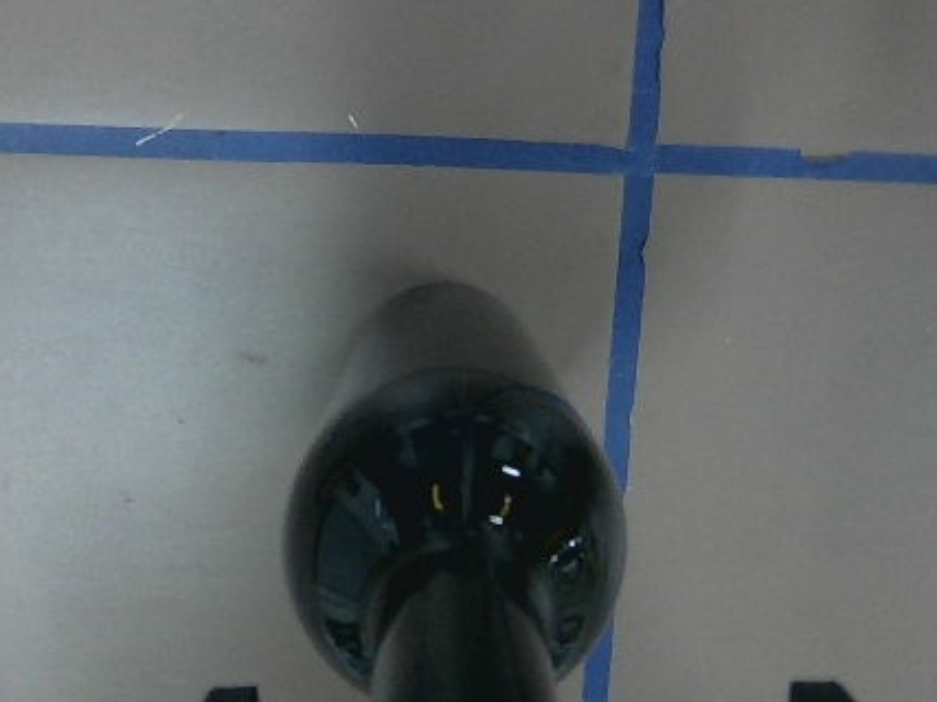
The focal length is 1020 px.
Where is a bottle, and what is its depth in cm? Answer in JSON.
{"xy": [457, 523], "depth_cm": 17.9}
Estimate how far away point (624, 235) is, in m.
0.348
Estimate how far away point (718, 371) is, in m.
0.360
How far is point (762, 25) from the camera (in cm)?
33.4
